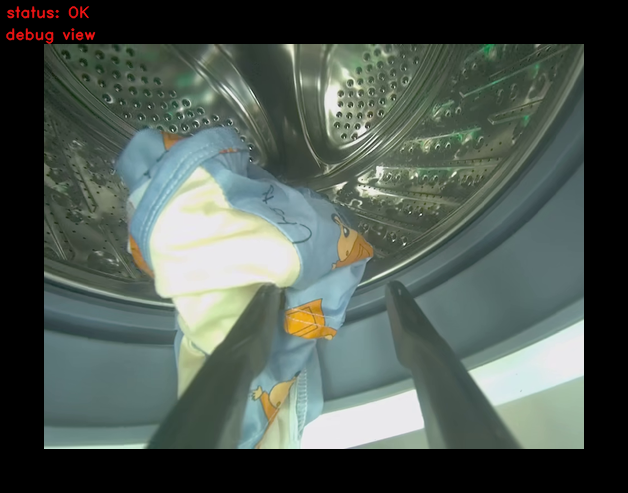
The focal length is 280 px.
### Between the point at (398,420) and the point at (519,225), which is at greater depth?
The point at (398,420)

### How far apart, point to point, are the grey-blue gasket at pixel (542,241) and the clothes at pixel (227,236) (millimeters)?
Roughly 146 mm

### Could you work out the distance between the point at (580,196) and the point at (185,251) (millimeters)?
Roughly 169 mm

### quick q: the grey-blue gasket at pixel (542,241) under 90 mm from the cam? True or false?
False

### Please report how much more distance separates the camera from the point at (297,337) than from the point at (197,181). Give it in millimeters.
Roughly 43 mm

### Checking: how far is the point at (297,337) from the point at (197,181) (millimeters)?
Roughly 104 mm

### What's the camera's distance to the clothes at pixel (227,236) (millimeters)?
Roughly 121 mm

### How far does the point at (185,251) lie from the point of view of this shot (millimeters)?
Roughly 121 mm

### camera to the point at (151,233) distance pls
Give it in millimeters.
Roughly 123 mm

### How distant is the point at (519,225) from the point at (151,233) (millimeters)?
Roughly 176 mm

